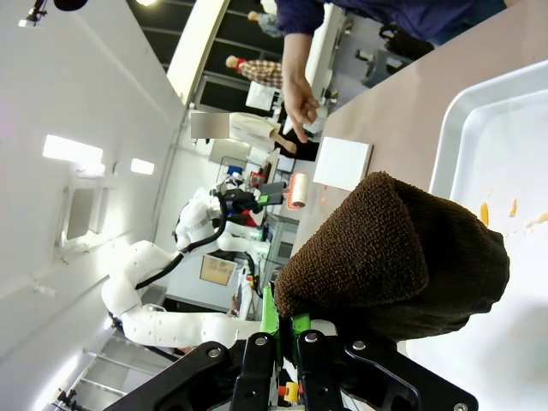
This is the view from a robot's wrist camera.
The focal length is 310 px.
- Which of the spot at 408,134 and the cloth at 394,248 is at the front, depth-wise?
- The cloth at 394,248, by the look of it.
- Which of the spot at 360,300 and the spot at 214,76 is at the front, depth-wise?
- The spot at 360,300, by the look of it.
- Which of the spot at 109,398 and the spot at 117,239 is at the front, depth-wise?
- The spot at 109,398, by the look of it.
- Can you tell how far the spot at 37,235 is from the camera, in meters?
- The depth is 1.90m.
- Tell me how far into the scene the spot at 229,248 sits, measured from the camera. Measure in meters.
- It's 2.36m away.
